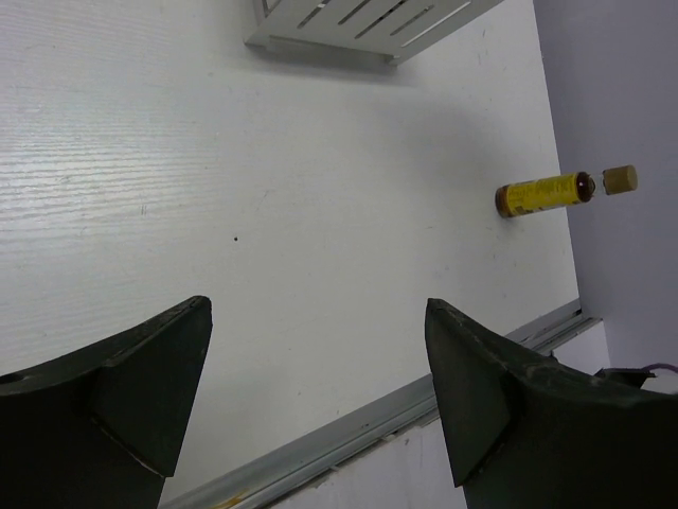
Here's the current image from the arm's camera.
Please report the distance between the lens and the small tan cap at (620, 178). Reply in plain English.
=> The small tan cap at (620, 178) has a depth from the camera of 44.3 cm.
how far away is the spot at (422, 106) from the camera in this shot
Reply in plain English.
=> Relative to the camera, the spot at (422, 106) sits at a depth of 47.4 cm.
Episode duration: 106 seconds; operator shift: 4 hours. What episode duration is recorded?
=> 106 seconds
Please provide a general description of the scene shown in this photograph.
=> The photograph looks down on a pale, mostly clear surface, with two dark gripper fingers reaching in from the lower edge. A small bottle with a yellow label stands near the right side, and part of a white slotted object is visible at the top. A metallic rail runs along the near edge of the surface.
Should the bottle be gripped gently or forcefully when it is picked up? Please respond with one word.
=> Gently
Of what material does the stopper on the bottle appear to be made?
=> Cork or wood
